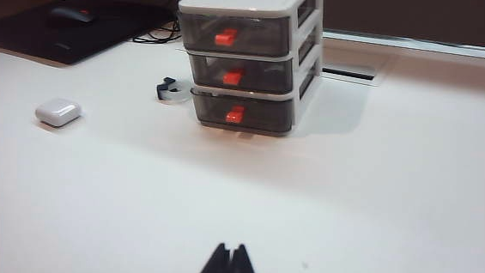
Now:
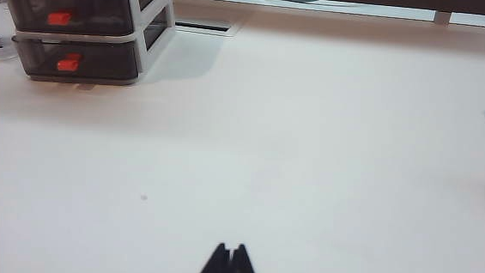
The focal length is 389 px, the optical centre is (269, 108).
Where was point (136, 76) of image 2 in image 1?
[289, 129]
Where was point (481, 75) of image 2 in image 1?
out of view
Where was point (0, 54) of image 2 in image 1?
[176, 97]
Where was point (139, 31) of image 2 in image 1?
[295, 88]
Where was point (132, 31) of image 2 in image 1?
[291, 90]
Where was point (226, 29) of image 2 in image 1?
[371, 77]
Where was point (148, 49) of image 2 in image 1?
[299, 102]
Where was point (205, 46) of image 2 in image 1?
[351, 97]
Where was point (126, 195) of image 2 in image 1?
[288, 260]
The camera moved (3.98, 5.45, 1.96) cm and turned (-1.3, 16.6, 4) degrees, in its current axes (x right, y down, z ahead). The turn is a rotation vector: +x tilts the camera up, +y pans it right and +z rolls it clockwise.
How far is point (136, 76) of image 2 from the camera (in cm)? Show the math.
Same point in image 1: (289, 129)
Lens distortion: small
Without the rotation = (289, 129) rotated by (1.3, -16.6, -4) degrees = (176, 123)
Parallax in y = 123 - 76 = 47 px
Pixels from centre = 123 - 108 = 15 px
Depth = (focal length * move down - pixels from centre * move ahead) / parallax = (389 * 5.45 - 15 * 1.96) / 47 = (2120.05 - 29.4) / 47 = 2090.65 / 47 = 44.5 cm
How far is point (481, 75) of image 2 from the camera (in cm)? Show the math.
Same point in image 1: out of view, so can't triangulate
Estimated depth ~ 49.3 cm
